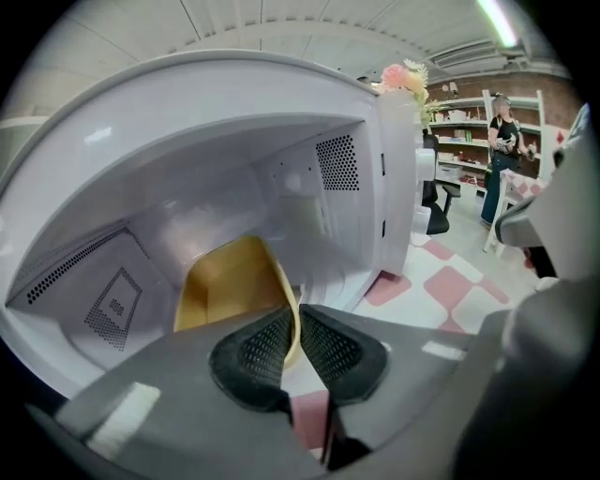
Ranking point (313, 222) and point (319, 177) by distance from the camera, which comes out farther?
point (313, 222)
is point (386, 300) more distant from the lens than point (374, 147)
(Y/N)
Y
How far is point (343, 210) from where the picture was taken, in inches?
approx. 6.3 inches
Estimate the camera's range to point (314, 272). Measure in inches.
approx. 7.7 inches
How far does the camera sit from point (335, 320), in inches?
approx. 2.8 inches
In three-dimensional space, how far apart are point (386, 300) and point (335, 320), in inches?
approx. 6.1 inches
